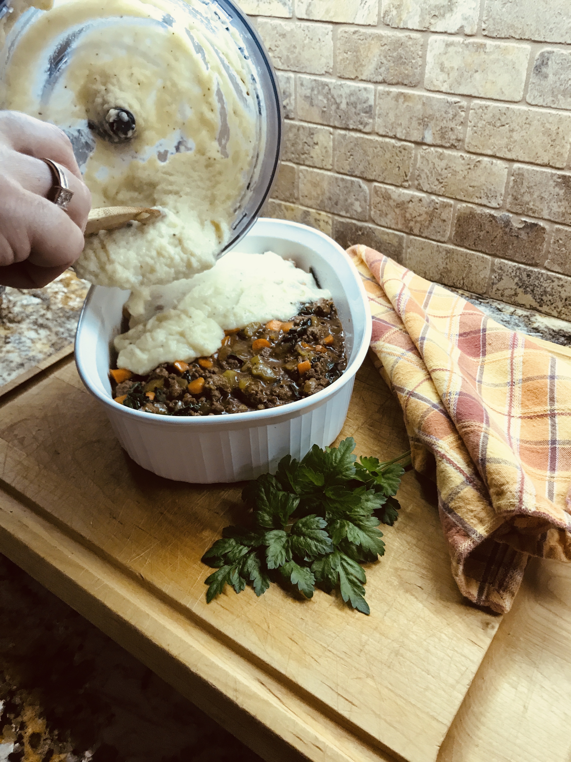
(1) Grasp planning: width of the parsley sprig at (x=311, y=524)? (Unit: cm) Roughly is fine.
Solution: Something like 11 cm.
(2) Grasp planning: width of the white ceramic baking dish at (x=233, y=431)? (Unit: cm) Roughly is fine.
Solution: Something like 20 cm.
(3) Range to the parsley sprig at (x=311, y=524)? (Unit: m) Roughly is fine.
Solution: It's roughly 0.52 m from the lens.
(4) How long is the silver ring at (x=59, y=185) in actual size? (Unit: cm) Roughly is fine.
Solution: 3 cm.
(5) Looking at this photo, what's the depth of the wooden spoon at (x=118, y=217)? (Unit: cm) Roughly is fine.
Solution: That's 55 cm.
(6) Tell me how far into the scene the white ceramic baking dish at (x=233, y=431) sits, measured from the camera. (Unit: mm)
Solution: 531 mm, roughly.
